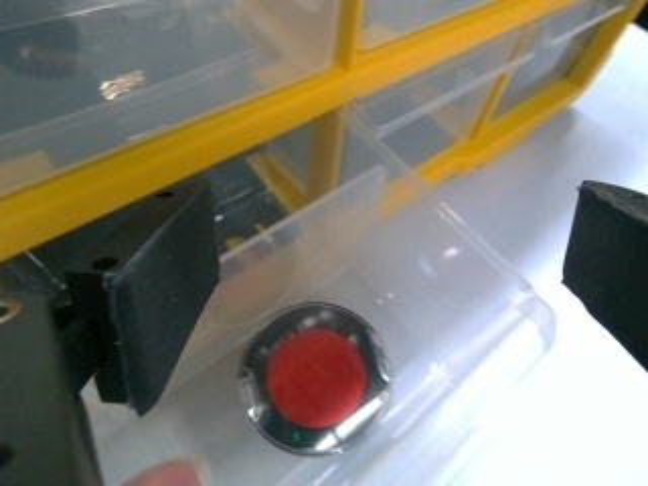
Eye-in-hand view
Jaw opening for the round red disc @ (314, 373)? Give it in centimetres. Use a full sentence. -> Side to side, the width of the round red disc @ (314, 373) is about 3.8 cm.
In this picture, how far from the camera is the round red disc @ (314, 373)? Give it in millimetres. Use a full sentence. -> The camera sees the round red disc @ (314, 373) at a depth of 173 mm.
